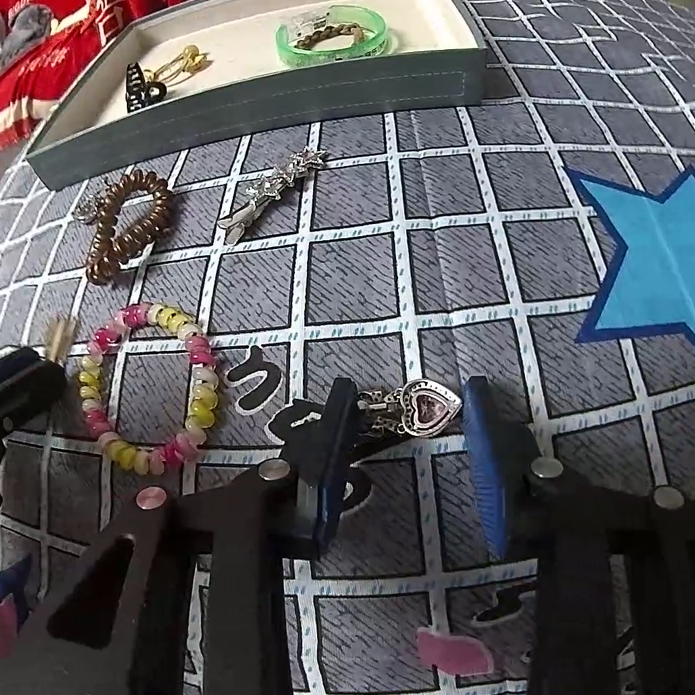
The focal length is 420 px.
Give the depth of the silver heart pendant near (427, 406) relative to the camera. [cm] Leave out the unit.
12.7
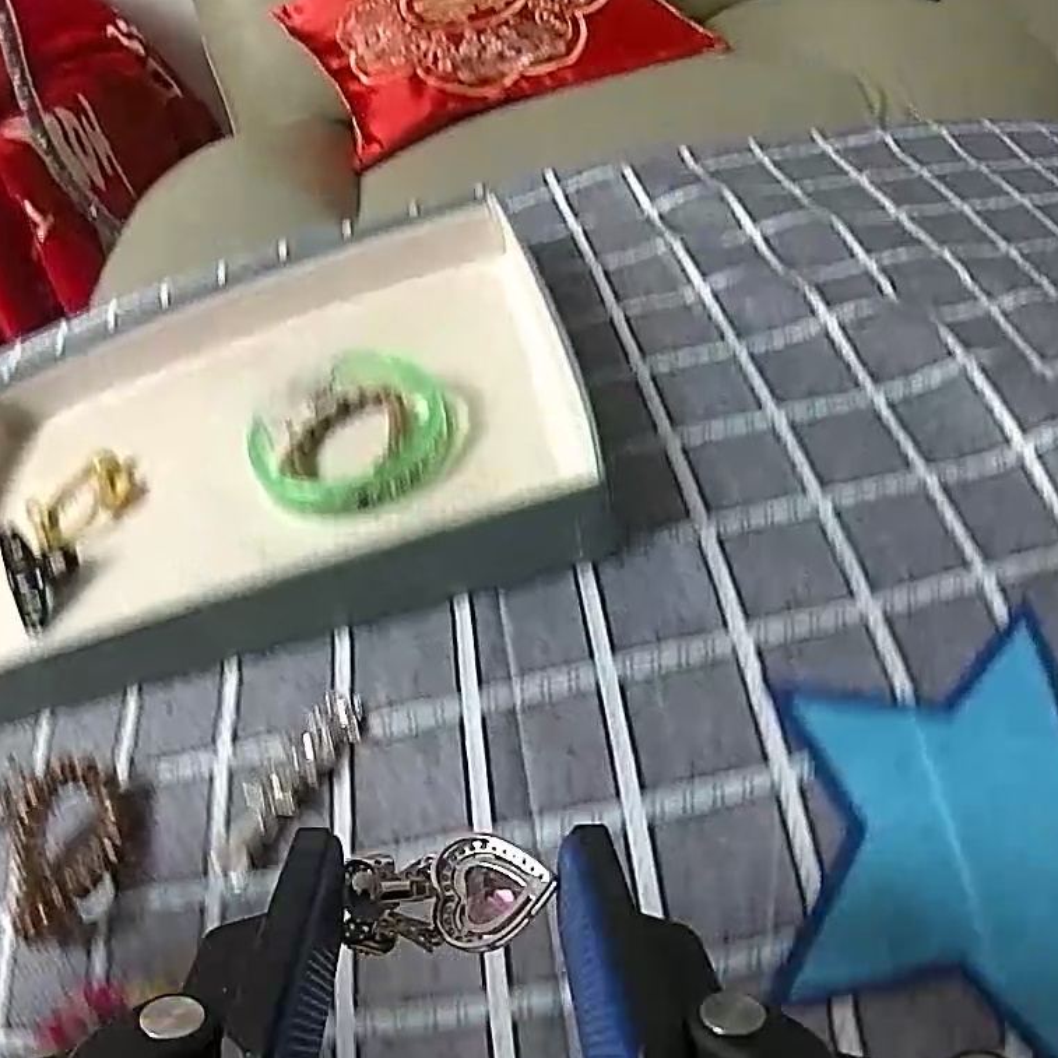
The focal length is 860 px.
Give the depth of the blue star near (993, 849) relative to the camera. [cm] Leave out the unit.
17.4
